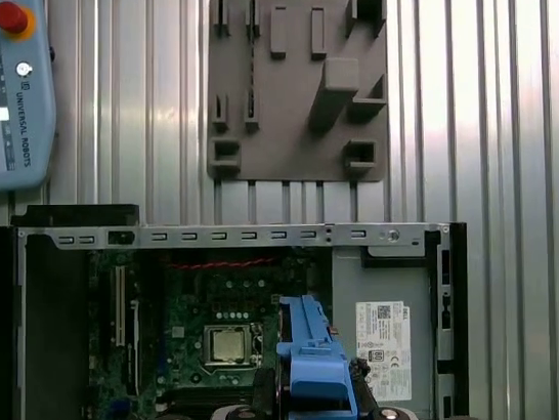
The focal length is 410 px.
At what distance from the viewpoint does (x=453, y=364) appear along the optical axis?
30.0 cm

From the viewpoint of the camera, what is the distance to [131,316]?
0.381 meters

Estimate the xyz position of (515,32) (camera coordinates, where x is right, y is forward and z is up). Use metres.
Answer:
(0.288, 0.492, 0.216)

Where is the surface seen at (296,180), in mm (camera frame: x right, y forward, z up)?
(20, 472, 33)

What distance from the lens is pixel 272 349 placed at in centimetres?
44.8

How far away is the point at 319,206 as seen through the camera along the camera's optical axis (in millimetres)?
475

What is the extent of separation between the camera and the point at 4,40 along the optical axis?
17.28 inches

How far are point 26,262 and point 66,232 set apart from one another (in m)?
0.042

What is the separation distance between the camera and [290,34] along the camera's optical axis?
18.67 inches

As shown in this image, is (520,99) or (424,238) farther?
(520,99)

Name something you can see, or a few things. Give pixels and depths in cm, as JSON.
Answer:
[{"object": "disk", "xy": [310, 370], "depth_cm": 12.5}]

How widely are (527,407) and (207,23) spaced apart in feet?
1.948

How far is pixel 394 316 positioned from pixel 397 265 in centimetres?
3.9

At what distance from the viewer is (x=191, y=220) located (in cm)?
46.9

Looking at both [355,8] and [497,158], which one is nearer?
[355,8]

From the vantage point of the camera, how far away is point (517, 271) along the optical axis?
47.3 centimetres

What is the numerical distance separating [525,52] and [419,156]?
184 millimetres

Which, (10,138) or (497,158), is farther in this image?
(497,158)
